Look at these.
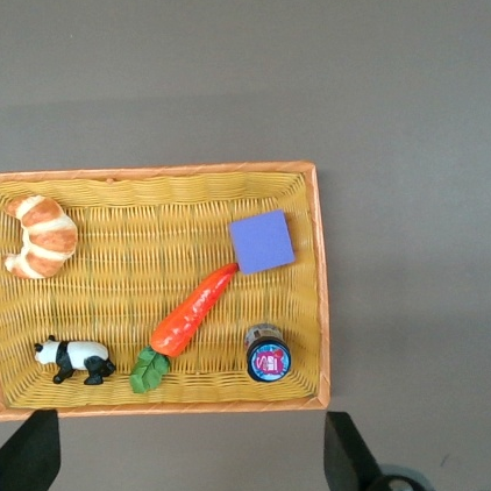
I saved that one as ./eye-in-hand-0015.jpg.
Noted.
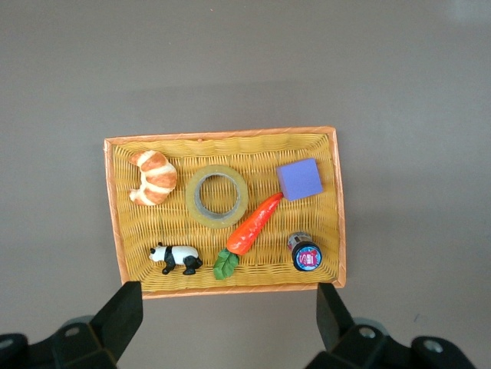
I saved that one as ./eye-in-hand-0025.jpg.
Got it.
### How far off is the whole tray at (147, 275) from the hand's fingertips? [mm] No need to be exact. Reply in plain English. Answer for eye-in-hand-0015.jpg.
I'd put it at 416 millimeters.

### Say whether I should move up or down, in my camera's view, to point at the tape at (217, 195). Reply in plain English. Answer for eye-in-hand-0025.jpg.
Up in the wrist-cam view.

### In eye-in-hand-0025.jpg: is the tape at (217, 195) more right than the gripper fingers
no

